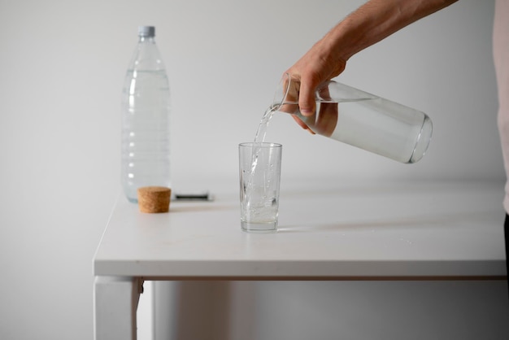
The span of the cork stopper from edge to edge is 0.05 m.
Edge to edge, the plastic water bottle at 145,119 spans 0.09 m.
Out of the plastic water bottle at 145,119 and the drinking glass, the one that is bigger in person is the plastic water bottle.
The width of the drinking glass is 0.06 m.
The direct distance between the drinking glass at 259,185 and the cork stopper at 154,199 works out to 0.22 m.
The distance from the camera to the cork stopper is 1.74 m.
